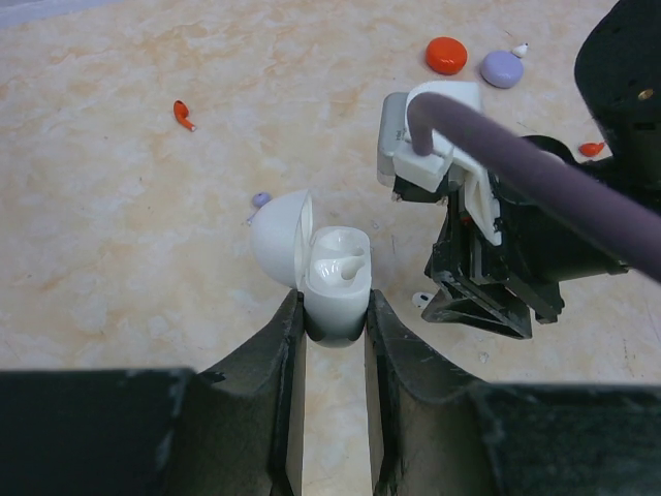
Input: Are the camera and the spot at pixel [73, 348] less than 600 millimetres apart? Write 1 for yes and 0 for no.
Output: 1
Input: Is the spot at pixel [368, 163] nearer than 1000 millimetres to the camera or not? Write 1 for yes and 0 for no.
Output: 1
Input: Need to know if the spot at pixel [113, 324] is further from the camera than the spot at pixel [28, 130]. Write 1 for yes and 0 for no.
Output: 0
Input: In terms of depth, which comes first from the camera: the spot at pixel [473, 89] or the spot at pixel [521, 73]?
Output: the spot at pixel [473, 89]
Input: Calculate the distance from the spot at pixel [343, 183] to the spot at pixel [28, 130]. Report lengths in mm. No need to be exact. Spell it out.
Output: two hundred ninety-eight millimetres
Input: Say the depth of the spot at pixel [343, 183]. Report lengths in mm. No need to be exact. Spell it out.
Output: three hundred eighty-eight millimetres
